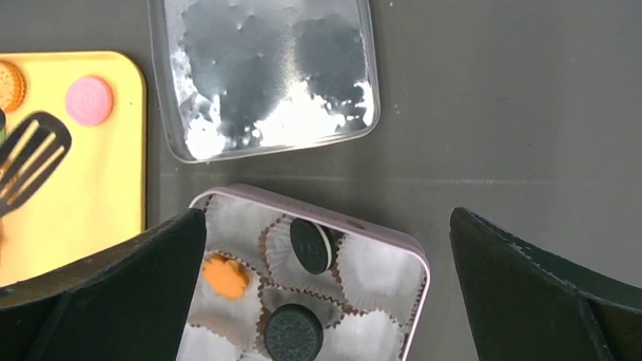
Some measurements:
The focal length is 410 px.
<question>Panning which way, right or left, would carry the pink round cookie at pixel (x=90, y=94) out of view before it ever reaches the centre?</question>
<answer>right</answer>
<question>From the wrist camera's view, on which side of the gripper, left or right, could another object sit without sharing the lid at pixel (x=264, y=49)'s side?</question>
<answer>right</answer>
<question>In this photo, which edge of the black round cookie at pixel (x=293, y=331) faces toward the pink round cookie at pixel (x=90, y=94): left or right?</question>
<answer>left</answer>
